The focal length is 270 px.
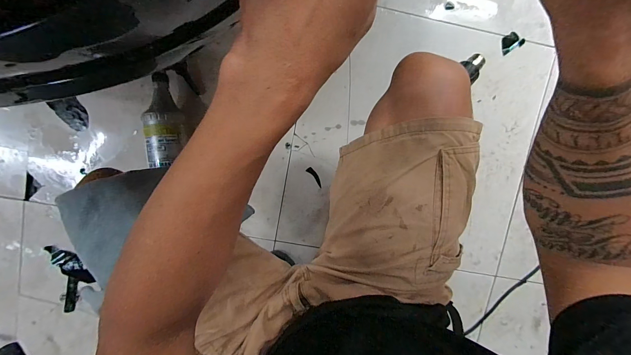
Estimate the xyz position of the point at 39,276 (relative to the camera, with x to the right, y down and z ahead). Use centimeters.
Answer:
(-68.3, 24.4, 67.9)

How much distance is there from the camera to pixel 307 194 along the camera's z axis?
0.694m

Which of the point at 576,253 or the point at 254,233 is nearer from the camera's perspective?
the point at 576,253

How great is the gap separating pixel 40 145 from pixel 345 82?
731mm

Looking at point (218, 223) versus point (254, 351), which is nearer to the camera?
point (218, 223)

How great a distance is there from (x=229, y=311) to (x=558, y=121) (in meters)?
0.407

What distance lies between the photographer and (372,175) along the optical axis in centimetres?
38.3

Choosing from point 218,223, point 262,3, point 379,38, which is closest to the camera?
point 262,3

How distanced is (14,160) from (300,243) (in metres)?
0.696

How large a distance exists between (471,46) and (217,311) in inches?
29.21

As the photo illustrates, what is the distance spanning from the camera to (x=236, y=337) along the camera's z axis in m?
0.376

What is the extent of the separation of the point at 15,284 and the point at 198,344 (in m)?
0.669

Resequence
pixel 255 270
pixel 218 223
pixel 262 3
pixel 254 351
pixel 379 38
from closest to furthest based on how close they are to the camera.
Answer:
pixel 262 3 → pixel 218 223 → pixel 254 351 → pixel 255 270 → pixel 379 38

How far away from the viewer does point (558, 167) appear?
21.4cm

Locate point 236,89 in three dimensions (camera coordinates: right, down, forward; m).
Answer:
(-0.044, -0.049, 0.153)

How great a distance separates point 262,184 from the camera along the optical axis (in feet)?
2.229

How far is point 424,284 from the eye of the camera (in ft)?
1.237

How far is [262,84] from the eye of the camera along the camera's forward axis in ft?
0.489

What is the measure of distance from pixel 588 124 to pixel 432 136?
167 millimetres

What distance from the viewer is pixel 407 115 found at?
35.6cm

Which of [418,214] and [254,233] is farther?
[254,233]

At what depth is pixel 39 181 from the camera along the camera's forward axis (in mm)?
650

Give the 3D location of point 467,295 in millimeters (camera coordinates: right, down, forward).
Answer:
(423, 328, 764)
